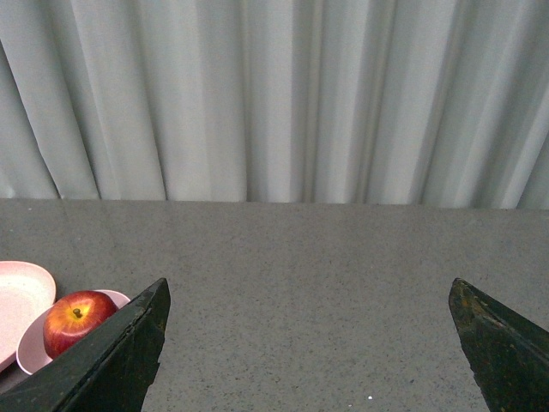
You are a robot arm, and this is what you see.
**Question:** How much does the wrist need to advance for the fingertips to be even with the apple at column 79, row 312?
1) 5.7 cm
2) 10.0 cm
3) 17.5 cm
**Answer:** 3) 17.5 cm

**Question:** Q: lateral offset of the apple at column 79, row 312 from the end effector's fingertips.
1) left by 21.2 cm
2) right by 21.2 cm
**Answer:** 1) left by 21.2 cm

